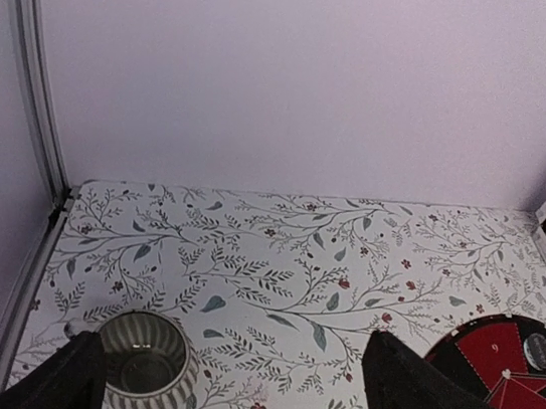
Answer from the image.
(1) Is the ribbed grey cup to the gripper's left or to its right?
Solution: left
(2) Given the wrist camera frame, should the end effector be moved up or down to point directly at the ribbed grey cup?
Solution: down
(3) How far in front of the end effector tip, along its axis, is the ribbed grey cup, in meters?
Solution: 0.131
